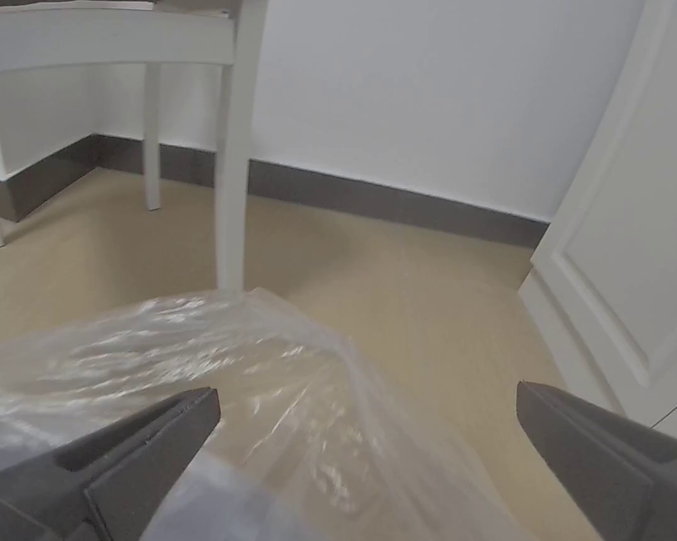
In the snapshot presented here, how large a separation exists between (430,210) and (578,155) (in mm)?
406

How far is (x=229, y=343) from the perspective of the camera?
44.2cm

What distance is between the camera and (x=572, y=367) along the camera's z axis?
1.530 feet

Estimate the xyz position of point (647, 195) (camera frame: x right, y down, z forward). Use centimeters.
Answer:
(43.3, -9.4, 33.2)

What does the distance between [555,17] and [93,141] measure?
3.617ft

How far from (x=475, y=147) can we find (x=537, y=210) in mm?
263

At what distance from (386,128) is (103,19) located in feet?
1.910

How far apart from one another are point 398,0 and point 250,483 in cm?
78.7

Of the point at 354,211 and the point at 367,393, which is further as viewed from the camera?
the point at 354,211

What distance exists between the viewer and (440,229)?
31.42 inches

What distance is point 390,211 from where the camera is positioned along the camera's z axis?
77.5 centimetres

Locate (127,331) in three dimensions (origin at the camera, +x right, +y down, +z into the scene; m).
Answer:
(-0.293, 0.090, 0.412)

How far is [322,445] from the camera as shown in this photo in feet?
1.275

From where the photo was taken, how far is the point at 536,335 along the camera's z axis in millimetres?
565

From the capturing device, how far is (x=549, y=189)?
2.327ft

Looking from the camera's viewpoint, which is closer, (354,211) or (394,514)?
(394,514)

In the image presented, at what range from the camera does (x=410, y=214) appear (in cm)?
77.7

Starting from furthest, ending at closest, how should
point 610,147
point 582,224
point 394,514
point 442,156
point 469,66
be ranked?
point 442,156
point 469,66
point 582,224
point 610,147
point 394,514

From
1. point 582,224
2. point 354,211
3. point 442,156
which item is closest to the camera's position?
point 582,224

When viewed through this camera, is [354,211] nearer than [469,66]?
No

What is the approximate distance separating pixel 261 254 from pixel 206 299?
150mm

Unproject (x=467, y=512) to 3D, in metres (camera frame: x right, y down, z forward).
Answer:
(0.146, 0.292, 0.324)

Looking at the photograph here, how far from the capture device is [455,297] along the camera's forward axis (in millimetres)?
616
